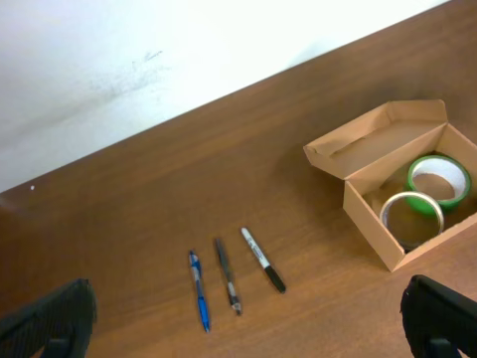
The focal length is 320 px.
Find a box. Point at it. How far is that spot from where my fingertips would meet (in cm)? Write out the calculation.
Where the fingertips would meet: at (248, 293), depth ≈ 9.5 cm
Box: at (404, 130), depth ≈ 54.7 cm
Ahead = object depth - fingertip depth = 54.7 - 9.5 = 45.2 cm
Right of the fingertips ≈ 26.1 cm
Down from the fingertips ≈ -11.7 cm
Distance = sqrt(ahead^2 + right^2 + down^2) = sqrt(45.2^2 + 26.1^2 + (-11.7)^2) = 53.5 cm
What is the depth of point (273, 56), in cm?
73.7
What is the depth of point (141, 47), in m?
0.617
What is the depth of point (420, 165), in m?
0.536
